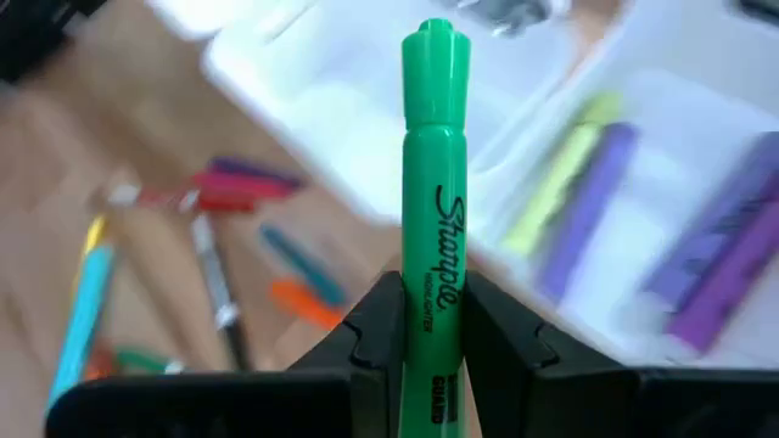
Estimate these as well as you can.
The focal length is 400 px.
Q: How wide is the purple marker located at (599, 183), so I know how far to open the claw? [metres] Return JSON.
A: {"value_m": 0.019}
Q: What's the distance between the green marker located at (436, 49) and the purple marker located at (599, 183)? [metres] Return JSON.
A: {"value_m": 0.171}
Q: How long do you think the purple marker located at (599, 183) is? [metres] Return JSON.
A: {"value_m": 0.110}
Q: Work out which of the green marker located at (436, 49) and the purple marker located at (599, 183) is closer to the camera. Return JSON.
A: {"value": "green marker"}
